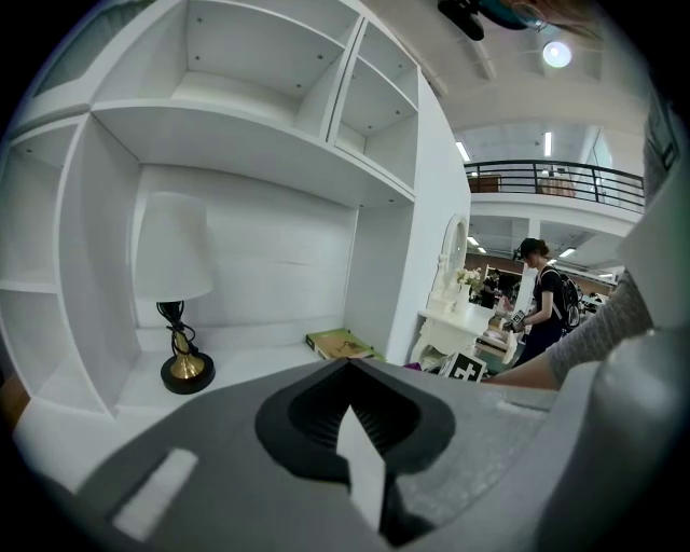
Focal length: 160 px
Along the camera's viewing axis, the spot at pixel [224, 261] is 375mm out.
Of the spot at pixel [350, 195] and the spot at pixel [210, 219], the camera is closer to the spot at pixel [210, 219].
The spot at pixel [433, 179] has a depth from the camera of 904mm.
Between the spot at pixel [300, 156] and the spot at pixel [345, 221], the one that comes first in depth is the spot at pixel [300, 156].
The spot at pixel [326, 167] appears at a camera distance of 297mm.
